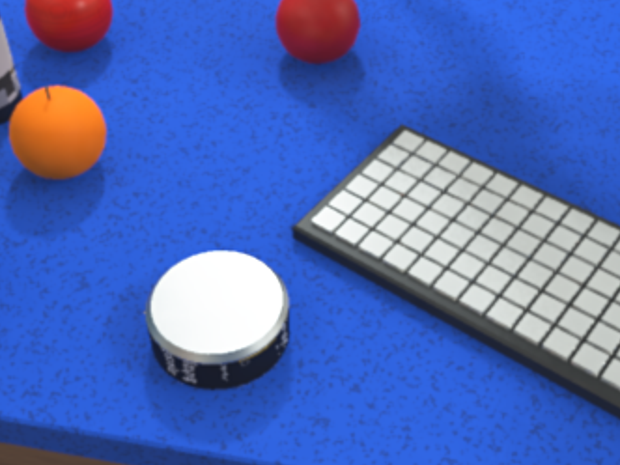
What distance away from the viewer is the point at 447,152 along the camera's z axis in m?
0.72

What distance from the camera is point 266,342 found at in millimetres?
591

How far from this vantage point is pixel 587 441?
1.897ft

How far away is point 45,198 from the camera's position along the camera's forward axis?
0.72m

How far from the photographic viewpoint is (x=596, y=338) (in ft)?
1.99

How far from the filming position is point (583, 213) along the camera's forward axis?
68.0 cm

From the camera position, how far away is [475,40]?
83.6 centimetres

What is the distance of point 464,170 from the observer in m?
0.71
